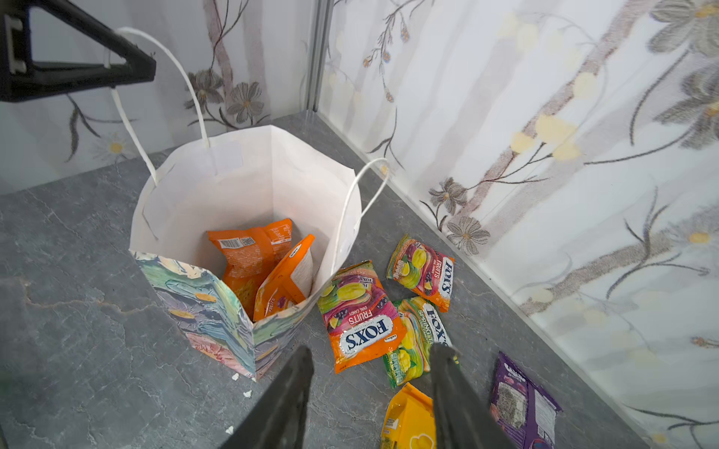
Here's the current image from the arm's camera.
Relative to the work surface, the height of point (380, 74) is 206 millimeters.
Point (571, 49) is 412 millimeters above the work surface.
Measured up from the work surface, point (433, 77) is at 270 millimeters.
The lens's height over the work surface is 474 millimeters.
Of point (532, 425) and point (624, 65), point (624, 65) is higher.
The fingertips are 372 millimeters off the work surface.
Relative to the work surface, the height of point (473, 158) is 191 millimeters.
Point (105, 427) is 0 millimeters above the work surface.
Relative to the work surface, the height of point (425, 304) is 20 millimeters.
